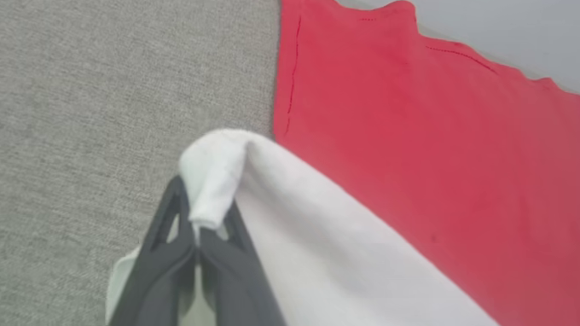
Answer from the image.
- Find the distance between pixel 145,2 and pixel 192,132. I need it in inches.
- ~4.3 in.
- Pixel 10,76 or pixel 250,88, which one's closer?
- Pixel 10,76.
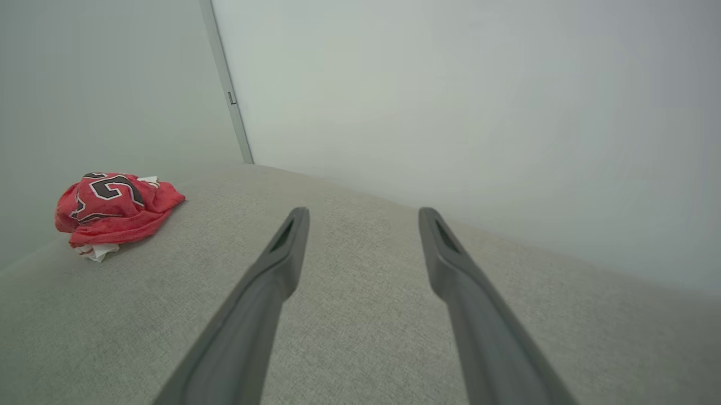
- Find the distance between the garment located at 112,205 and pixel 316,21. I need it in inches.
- ~19.5 in.
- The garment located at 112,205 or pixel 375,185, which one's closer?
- The garment located at 112,205.
